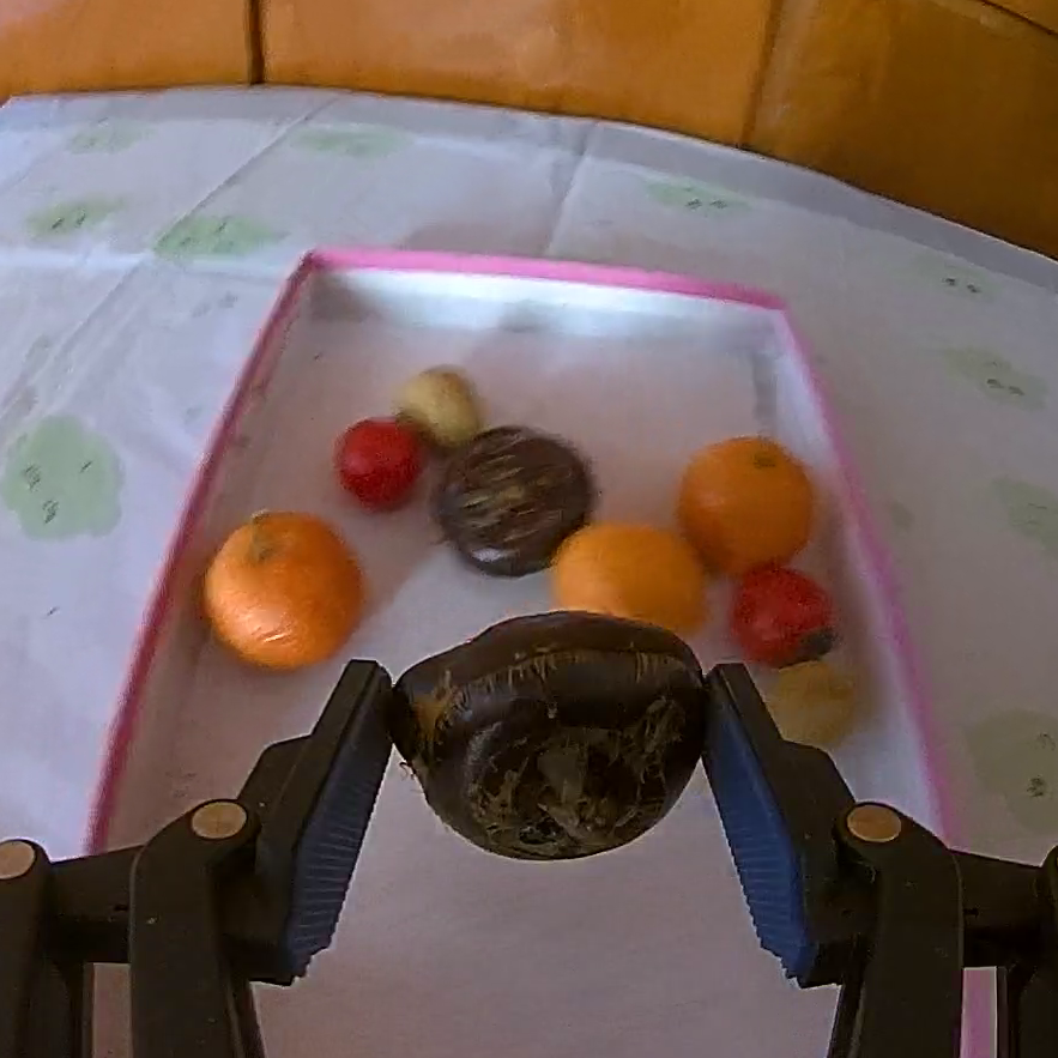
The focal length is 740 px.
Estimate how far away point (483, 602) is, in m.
0.199
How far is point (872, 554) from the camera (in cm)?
19.3
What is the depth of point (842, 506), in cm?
21.1
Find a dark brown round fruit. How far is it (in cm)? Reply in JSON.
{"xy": [512, 494], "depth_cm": 19.5}
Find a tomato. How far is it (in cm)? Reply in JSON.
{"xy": [785, 618], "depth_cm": 18.1}
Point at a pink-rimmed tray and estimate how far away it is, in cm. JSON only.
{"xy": [499, 1029], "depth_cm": 12.6}
